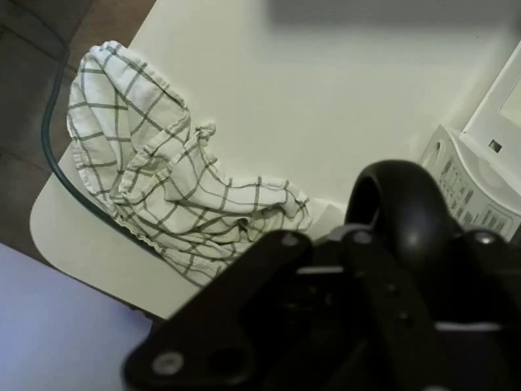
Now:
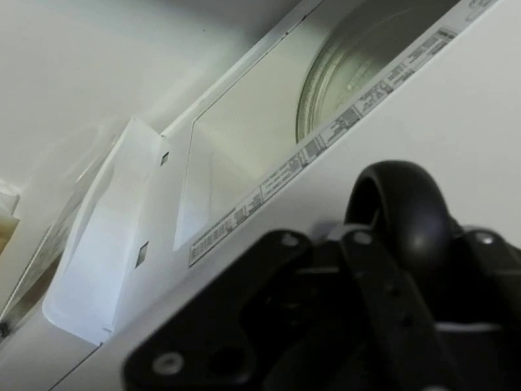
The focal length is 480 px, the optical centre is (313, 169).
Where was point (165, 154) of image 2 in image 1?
[490, 143]
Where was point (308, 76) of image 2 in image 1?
out of view
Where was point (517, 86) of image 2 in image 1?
out of view
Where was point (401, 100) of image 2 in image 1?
out of view
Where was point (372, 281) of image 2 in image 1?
on the gripper
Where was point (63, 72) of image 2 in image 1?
[380, 109]
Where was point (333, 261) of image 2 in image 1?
on the gripper
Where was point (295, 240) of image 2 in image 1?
on the gripper
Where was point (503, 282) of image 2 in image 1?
on the gripper
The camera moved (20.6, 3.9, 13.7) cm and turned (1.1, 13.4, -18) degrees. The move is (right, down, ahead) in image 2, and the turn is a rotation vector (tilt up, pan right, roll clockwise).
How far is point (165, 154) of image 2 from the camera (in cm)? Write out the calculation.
In image 1: (490, 143)
Lens distortion: small
Without the rotation = (490, 143) rotated by (-1.1, -13.4, 18) degrees = (370, 189)
Disparity in x = 370 − 165 = 205 px
Pixels from centre = 370 − 313 = 57 px
Depth = (focal length × move right − pixels from centre × move ahead) ÷ disparity = (480 × 20.6 − 57 × 13.7) ÷ 205 = (9888 − 780.9) ÷ 205 = 9107.1 ÷ 205 = 44.4 cm
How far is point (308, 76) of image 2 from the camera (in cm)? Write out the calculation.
In image 1: out of view, so can't triangulate
Estimated depth ≈ 46.8 cm
